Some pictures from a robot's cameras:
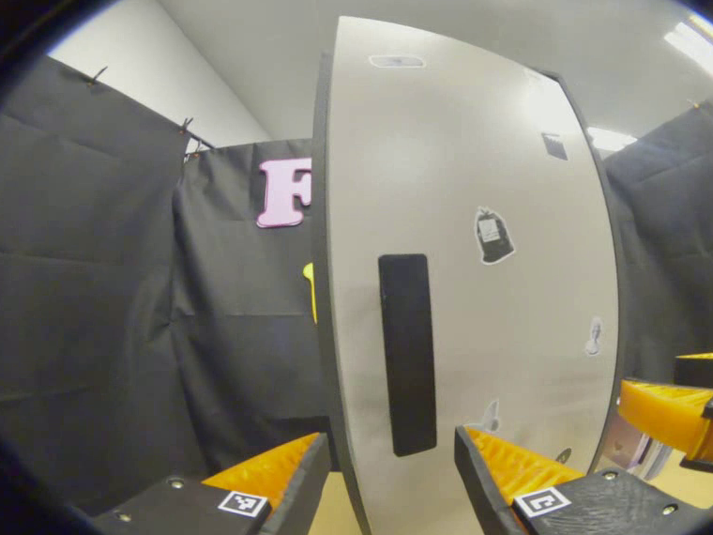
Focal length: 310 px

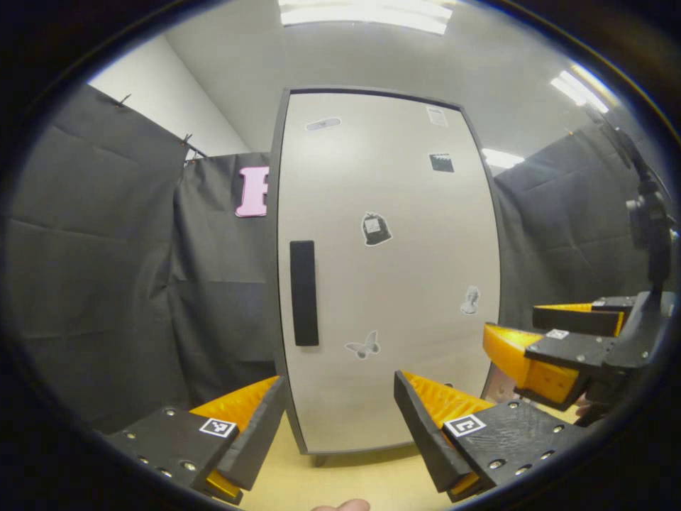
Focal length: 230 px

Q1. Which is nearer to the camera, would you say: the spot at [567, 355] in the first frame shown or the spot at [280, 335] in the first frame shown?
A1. spot at [567, 355] in the first frame shown

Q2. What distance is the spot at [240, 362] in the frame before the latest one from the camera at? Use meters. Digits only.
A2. 0.524

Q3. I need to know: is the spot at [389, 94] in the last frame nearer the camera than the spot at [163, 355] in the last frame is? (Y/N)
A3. Y

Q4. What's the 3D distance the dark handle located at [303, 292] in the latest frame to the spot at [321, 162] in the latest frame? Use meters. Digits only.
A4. 0.234

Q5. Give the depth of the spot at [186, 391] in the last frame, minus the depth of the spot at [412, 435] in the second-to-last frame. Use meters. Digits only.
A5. 0.553

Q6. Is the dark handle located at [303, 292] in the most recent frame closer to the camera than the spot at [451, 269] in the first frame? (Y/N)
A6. N

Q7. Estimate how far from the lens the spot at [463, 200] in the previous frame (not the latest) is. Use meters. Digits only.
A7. 0.167

